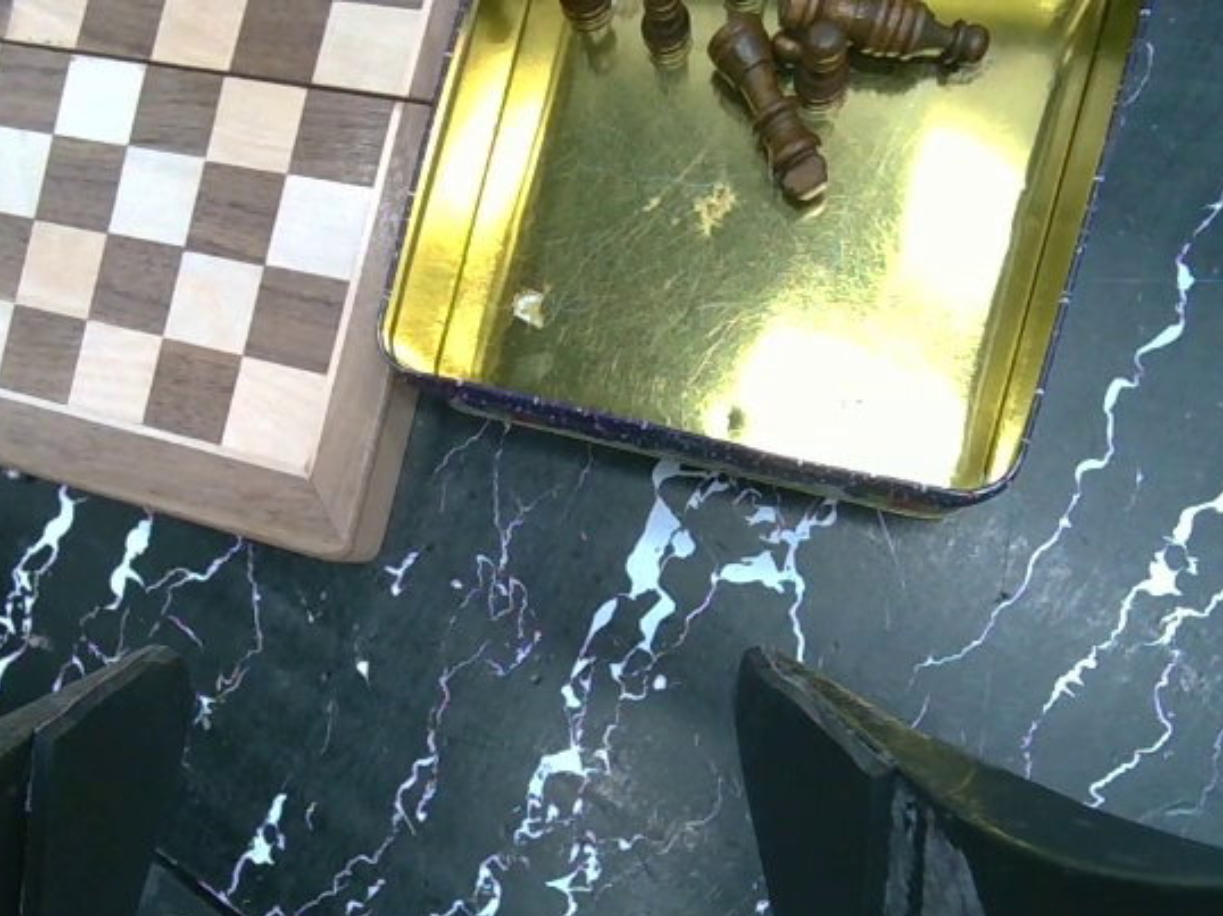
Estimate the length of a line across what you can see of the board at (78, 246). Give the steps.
True span ≈ 14.4 cm
Edge pixels: (32, 473), (118, 57)
Span in the image = √((118 - 32)² + (473 - 57)²) = 425 px
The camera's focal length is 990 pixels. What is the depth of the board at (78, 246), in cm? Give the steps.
Distance from the camera = focal length · true span / span in the image = 990 · 14.4 / 425 = 33.5 cm
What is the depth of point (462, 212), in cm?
29.9
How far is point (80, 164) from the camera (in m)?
0.334
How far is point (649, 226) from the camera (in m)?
0.306
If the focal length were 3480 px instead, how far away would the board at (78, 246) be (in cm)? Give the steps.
Distance from the camera = focal length · true span / span in the image = 3480 · 14.4 / 425 = 117.9 cm
